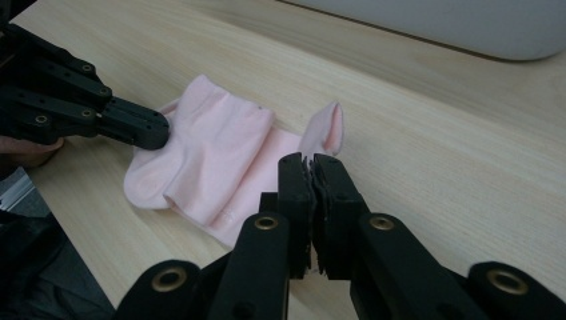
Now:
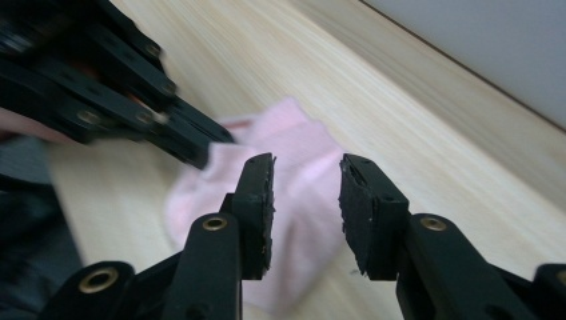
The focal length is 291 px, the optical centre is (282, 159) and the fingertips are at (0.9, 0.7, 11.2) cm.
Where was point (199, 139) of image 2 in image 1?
[135, 121]
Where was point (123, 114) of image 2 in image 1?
[70, 113]
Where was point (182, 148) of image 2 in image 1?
[123, 131]
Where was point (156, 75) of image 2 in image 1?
[93, 84]
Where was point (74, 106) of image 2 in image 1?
[31, 114]
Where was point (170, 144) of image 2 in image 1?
[112, 129]
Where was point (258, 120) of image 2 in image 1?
[181, 99]
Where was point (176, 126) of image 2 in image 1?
[114, 114]
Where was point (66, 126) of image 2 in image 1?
[28, 131]
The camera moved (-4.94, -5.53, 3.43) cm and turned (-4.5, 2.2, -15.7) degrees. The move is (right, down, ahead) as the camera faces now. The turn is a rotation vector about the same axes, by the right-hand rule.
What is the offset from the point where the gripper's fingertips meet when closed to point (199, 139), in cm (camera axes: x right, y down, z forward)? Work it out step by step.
In image 1: (135, 121)
Lens distortion: small
Without the rotation = (135, 121) rotated by (4.5, -2.2, 15.7) degrees = (138, 55)
Disparity in y = 55 - 139 = -84 px
Pixels from centre = 55 - 159 = -104 px
Depth = (focal length * move down - pixels from centre * move ahead) / disparity = (291 * (-5.53) - (-104) * 3.43) / (-84) = (-1609.23 - (-356.72)) / (-84) = -1252.51 / (-84) = 14.9 cm
Right of the camera = (x - centre x) * depth / focal length = (199 - 282) * 14.9 / 291 = -4.2 cm
Down from the camera = (y - centre y) * depth / focal length = (139 - 159) * 14.9 / 291 = -1.0 cm
From the fingertips = (right, down, depth) - fingertips = (-4.2, -1.0, 14.9) - (0.9, 0.7, 11.2) = (-5.1, -1.7, 3.7) cm
If I closed now, would that point be between the fingertips? no
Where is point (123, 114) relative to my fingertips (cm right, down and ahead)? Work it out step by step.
In image 1: (70, 113)
Lens distortion: small
Without the rotation = (70, 113) rotated by (4.5, -2.2, 15.7) degrees = (72, 27)
Disparity in y = 27 - 114 = -87 px
Pixels from centre = 27 - 159 = -132 px
Depth = (focal length * move down - pixels from centre * move ahead) / disparity = (291 * (-5.53) - (-132) * 3.43) / (-87) = (-1609.23 - (-452.76)) / (-87) = -1156.47 / (-87) = 13.3 cm
Right of the camera = (x - centre x) * depth / focal length = (123 - 282) * 13.3 / 291 = -7.3 cm
Down from the camera = (y - centre y) * depth / focal length = (114 - 159) * 13.3 / 291 = -2.1 cm
From the fingertips = (right, down, depth) - fingertips = (-7.3, -2.1, 13.3) - (0.9, 0.7, 11.2) = (-8.2, -2.8, 2.1) cm
If I closed now, would that point be between the fingertips? no
